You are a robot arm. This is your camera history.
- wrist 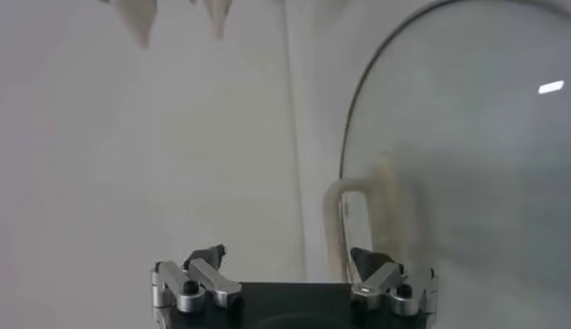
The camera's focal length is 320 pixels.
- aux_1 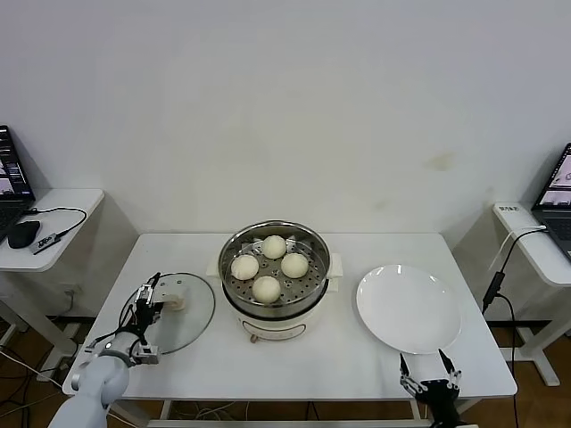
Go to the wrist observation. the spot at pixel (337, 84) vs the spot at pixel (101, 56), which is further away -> The spot at pixel (101, 56).
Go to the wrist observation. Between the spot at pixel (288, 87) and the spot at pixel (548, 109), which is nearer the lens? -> The spot at pixel (548, 109).
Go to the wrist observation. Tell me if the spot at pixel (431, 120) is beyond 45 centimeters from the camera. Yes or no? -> No.
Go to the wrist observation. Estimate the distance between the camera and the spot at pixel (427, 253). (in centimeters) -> 24.8 centimeters.
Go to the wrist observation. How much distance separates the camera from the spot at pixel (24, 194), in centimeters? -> 49.3 centimeters.
